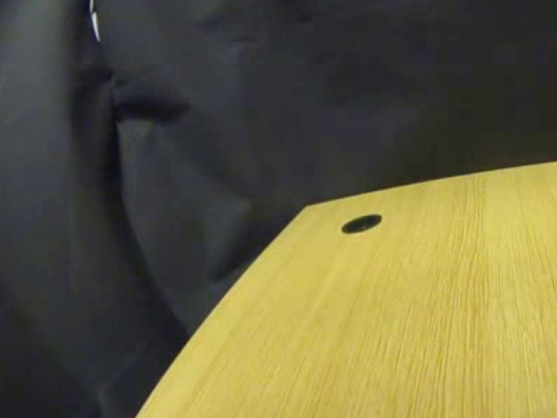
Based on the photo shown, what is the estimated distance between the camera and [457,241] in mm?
386

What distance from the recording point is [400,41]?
53.1 centimetres

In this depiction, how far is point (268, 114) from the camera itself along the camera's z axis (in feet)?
2.08

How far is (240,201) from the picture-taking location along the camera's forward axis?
2.195ft

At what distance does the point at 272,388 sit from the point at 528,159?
0.46 meters

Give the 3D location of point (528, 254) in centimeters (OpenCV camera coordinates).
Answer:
(20.1, 3.8, 31.7)

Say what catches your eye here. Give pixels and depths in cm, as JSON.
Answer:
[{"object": "wooden table", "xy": [515, 326], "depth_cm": 23.9}]

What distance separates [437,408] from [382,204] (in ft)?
1.28

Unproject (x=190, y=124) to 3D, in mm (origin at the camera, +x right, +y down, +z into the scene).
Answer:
(-141, -139, 645)

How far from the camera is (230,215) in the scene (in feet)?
2.19

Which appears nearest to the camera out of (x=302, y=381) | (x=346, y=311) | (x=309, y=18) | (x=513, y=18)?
(x=302, y=381)

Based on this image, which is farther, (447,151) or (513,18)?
(447,151)

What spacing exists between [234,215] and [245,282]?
0.602 ft

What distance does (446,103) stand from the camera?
0.54 meters

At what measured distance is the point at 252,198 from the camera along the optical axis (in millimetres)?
672

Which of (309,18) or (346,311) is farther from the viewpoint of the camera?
(309,18)

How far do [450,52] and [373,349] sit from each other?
0.42 metres

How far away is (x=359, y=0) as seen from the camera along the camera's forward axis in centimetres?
52.8
